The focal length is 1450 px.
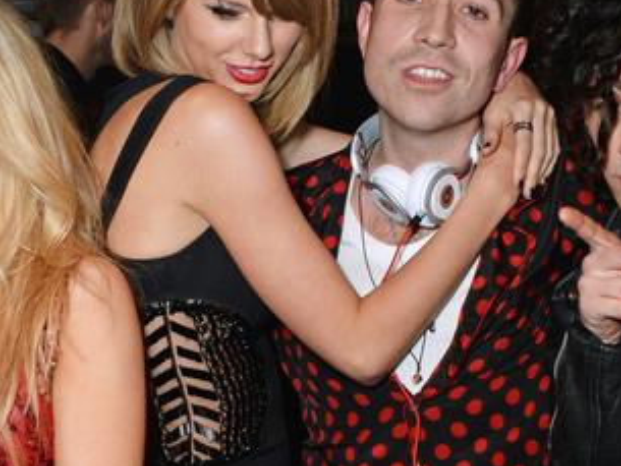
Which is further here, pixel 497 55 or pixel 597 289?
pixel 497 55

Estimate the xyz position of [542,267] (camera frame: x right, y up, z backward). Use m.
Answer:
(0.32, -0.05, -2.00)

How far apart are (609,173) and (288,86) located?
54 centimetres

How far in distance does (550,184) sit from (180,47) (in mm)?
554

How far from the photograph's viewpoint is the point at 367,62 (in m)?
2.08

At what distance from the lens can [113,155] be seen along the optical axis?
1938mm

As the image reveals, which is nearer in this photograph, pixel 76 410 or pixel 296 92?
pixel 76 410

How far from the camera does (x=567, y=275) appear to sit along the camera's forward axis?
1942 millimetres

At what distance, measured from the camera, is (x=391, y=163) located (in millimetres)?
2105

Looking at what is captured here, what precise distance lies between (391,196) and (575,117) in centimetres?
27

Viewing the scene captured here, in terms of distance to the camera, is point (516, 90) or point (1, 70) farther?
point (516, 90)

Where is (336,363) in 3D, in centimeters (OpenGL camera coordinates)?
(3, -17, -190)

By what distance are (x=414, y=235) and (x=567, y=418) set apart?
1.23ft

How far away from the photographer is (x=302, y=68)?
84.9 inches

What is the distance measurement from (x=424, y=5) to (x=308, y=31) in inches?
7.0

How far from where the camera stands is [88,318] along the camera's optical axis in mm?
1645

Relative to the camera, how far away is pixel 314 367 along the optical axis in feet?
6.68

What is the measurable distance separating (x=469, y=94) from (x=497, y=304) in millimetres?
297

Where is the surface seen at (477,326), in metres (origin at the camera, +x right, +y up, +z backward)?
(0.22, -0.13, -1.95)

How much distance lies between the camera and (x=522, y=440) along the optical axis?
76.9 inches

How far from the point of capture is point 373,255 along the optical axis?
2.07 m
